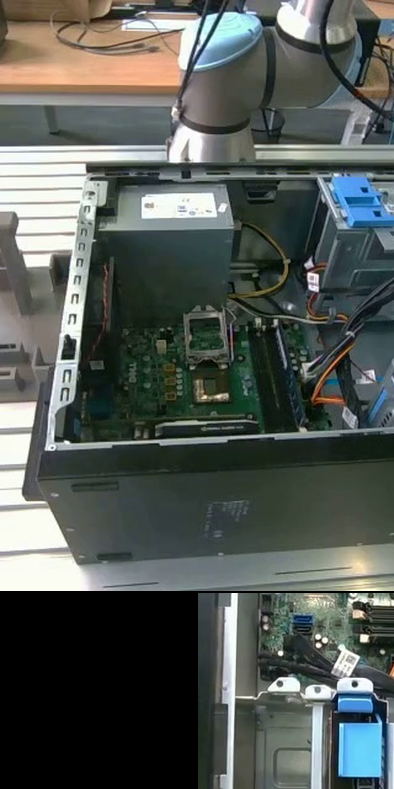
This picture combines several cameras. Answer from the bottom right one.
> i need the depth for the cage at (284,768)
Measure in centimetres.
32.8 centimetres
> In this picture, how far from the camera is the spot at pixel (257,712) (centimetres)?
33.3 centimetres
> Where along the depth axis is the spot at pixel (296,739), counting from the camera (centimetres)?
32.9 centimetres
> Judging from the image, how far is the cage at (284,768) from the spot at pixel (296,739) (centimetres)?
2.8 centimetres
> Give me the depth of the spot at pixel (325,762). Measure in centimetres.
17.7 centimetres
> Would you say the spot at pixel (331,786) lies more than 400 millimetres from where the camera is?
no
